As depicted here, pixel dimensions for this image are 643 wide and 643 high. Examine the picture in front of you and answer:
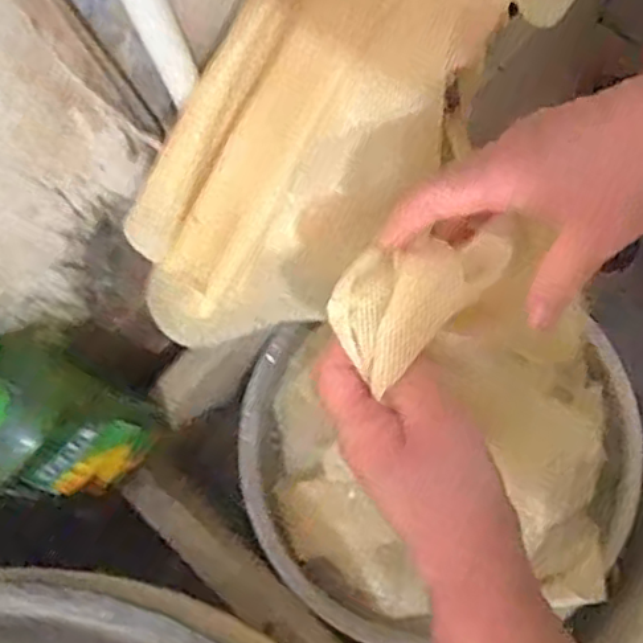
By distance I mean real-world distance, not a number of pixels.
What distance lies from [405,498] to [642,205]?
15.7cm

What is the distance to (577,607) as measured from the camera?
2.279 feet

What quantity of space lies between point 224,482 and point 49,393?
336 millimetres

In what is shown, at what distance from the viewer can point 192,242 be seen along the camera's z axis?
0.50m

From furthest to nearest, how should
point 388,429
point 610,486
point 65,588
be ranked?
1. point 610,486
2. point 65,588
3. point 388,429

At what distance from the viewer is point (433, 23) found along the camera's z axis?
0.42 metres

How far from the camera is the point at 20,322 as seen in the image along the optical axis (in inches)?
21.88

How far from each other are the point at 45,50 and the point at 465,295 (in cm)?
23.0

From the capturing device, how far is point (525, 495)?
2.580 feet

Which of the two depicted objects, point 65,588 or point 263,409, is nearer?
point 65,588

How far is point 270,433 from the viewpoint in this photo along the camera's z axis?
799mm

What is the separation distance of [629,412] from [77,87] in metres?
0.58

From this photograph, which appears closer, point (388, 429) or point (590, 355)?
point (388, 429)

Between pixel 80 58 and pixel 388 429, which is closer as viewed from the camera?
pixel 388 429

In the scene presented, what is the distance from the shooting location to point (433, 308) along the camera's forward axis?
36.7cm

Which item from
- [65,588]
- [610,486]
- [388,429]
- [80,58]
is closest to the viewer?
[388,429]

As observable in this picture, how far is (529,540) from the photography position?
2.539ft

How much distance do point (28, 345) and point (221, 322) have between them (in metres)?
0.13

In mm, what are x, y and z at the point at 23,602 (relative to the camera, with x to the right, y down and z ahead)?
(-186, 176, 546)

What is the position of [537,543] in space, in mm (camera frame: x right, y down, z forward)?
(209, 211, 774)

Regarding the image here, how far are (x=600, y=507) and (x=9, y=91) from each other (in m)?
0.62

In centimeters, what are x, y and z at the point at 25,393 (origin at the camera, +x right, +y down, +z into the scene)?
(-18.4, 4.4, 53.1)

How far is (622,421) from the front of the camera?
0.75m
